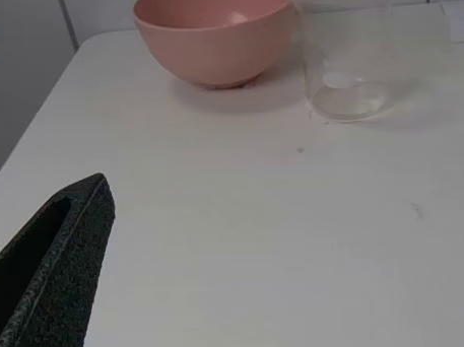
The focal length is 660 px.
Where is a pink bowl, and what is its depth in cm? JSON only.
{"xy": [209, 44], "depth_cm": 53.7}
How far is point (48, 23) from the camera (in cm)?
74.1
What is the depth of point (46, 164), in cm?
51.7
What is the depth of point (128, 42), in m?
0.695
